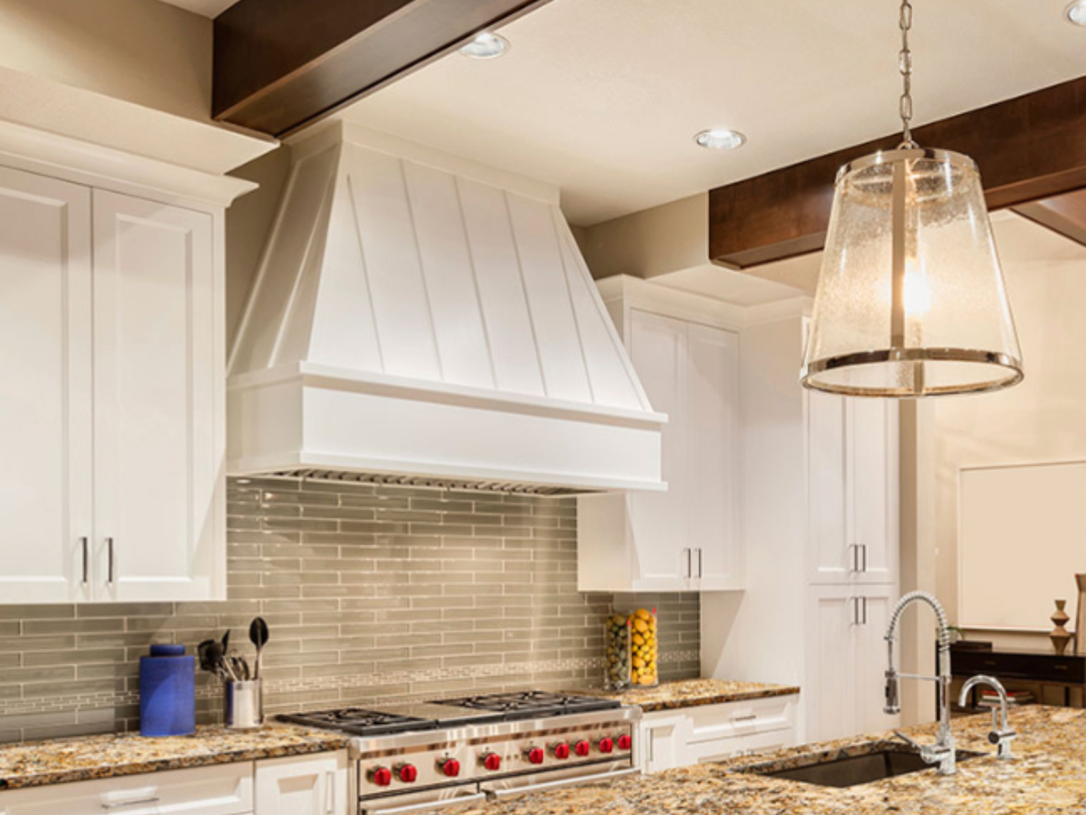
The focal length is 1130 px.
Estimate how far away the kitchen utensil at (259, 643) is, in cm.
377.7
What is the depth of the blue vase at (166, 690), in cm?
350.8
